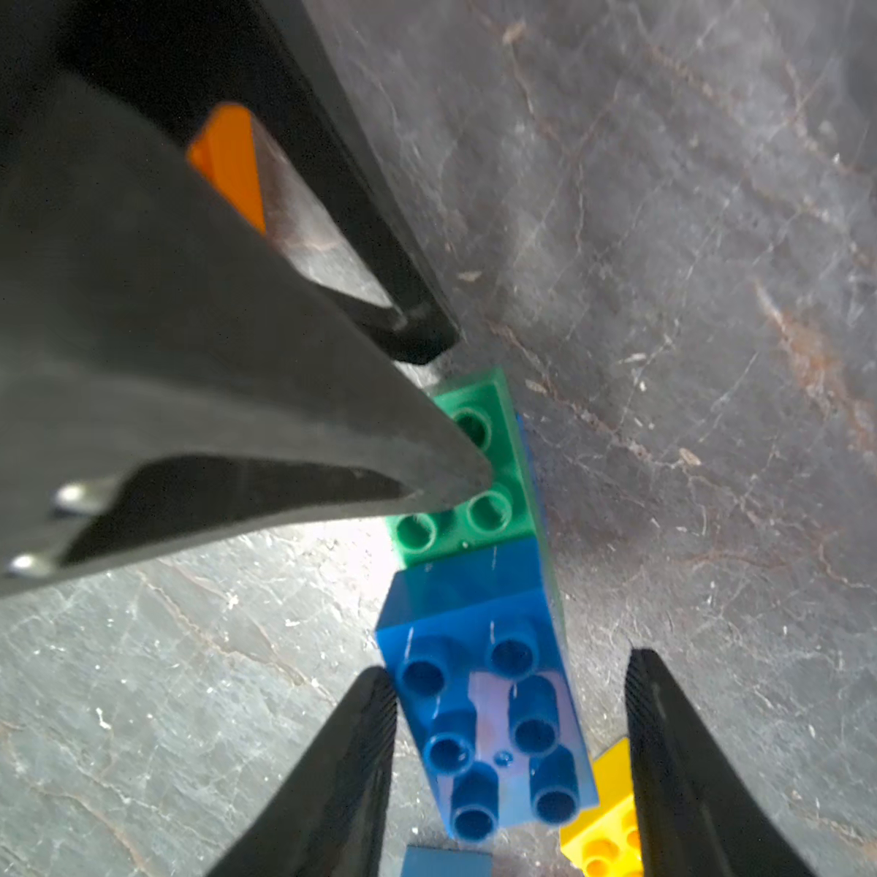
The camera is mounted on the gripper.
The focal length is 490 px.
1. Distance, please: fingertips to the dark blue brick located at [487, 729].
The gap is 0.5 cm.
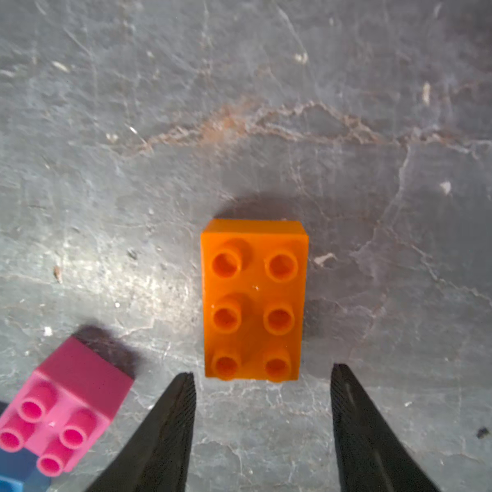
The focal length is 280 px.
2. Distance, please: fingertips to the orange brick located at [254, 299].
The gap is 3.5 cm.
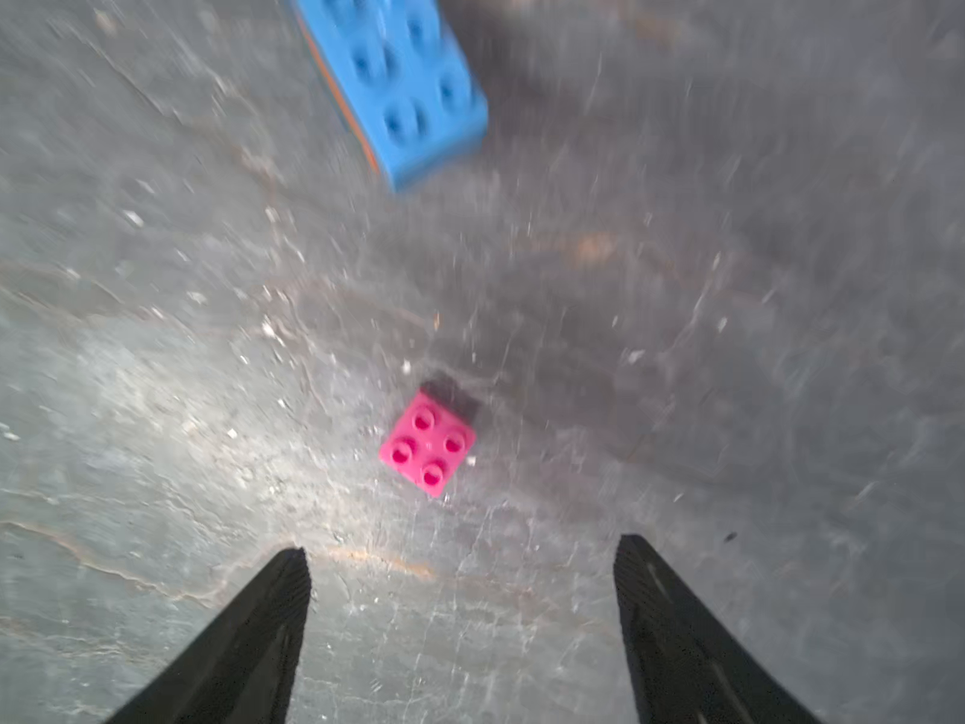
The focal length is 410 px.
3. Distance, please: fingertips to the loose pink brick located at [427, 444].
The gap is 8.3 cm.
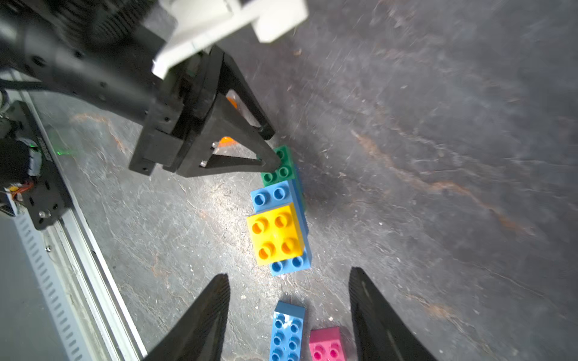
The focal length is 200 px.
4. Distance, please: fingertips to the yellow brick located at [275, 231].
The gap is 5.4 cm.
